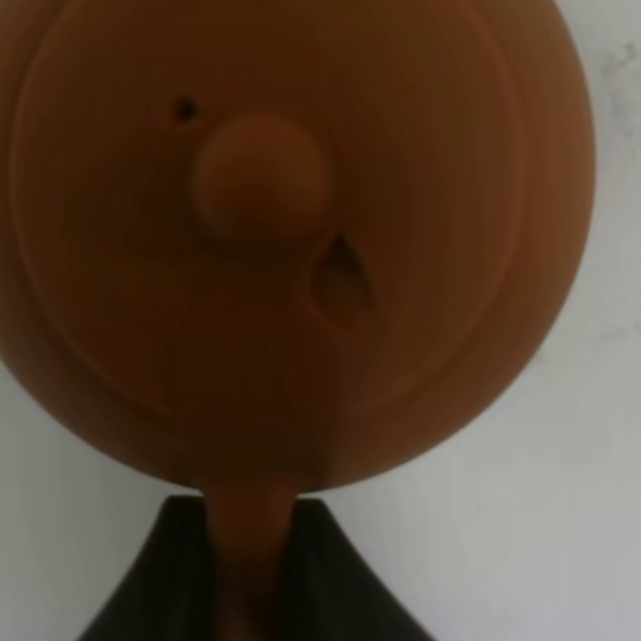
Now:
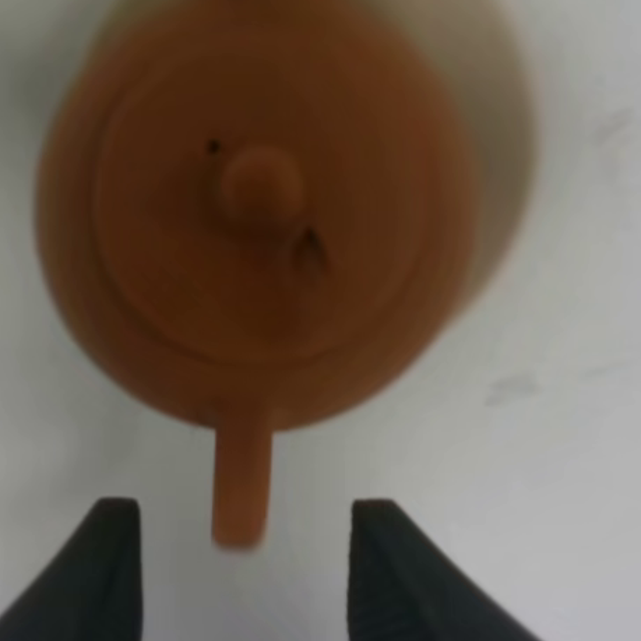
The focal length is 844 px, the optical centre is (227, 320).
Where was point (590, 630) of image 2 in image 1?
[613, 633]
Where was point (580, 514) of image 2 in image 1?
[606, 508]
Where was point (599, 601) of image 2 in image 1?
[625, 602]
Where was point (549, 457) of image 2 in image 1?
[572, 445]
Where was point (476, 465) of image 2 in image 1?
[488, 456]
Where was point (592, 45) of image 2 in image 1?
out of view
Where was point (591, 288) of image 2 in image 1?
[627, 250]
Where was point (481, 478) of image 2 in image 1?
[493, 470]
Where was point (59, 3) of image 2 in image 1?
out of view
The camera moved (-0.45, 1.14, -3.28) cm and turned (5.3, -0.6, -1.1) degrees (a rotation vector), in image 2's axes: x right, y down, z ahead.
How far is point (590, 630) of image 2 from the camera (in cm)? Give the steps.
Same point in image 1: (613, 633)
Lens distortion: small
With the camera's turn undone = (613, 633) rotated by (-5.3, 0.6, 1.1) degrees = (633, 735)
Shift in y = 735 - 630 = 105 px
Pixels from centre = 735 - 320 = 415 px
Depth = (focal length * move down - pixels from centre * move ahead) / shift = (844 * 1.14 - 415 * (-3.28)) / 105 = (962.16 - (-1361.2)) / 105 = 2323.36 / 105 = 22.1 cm
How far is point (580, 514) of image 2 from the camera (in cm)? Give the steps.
Same point in image 1: (606, 508)
Lens distortion: small
With the camera's turn undone = (606, 508) rotated by (-5.3, 0.6, 1.1) degrees = (622, 601)
Shift in y = 601 - 514 = 87 px
Pixels from centre = 601 - 320 = 281 px
Depth = (focal length * move down - pixels from centre * move ahead) / shift = (844 * 1.14 - 281 * (-3.28)) / 87 = (962.16 - (-921.68)) / 87 = 1883.84 / 87 = 21.7 cm
